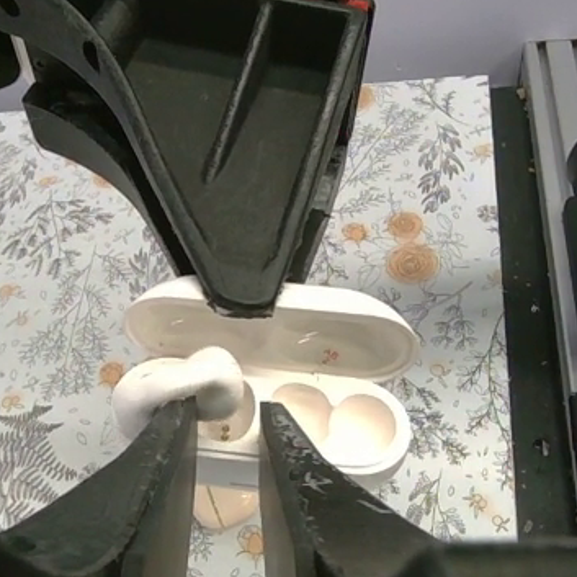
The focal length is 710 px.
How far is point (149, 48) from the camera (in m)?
0.181
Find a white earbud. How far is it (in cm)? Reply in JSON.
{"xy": [161, 388], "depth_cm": 14.8}
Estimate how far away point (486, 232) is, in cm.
53.6
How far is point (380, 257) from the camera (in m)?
0.543
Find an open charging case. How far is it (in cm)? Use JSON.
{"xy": [327, 339], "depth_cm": 15.5}
